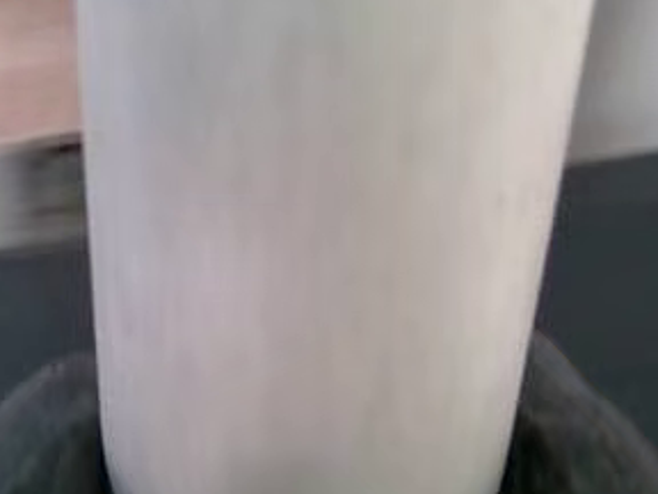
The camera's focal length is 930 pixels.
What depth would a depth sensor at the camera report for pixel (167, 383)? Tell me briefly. The distance between the lens and pixel (167, 383) is 6cm.
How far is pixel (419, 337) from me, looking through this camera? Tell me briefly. From the lens, pixel (419, 337) is about 6cm away.
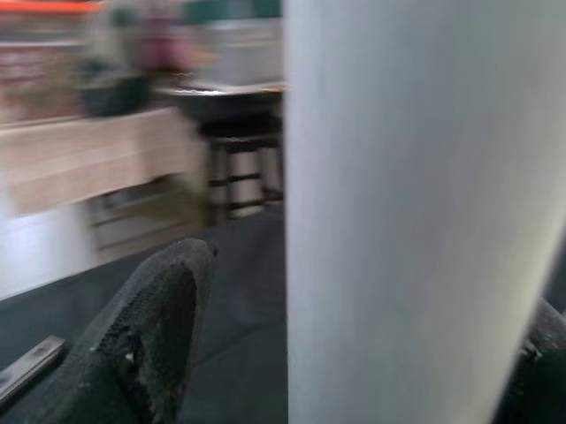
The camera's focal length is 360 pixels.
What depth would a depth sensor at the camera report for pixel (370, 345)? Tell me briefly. The distance between the lens and pixel (370, 345) is 6cm.
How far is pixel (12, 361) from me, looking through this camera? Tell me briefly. From the lens, pixel (12, 361) is about 29cm away.
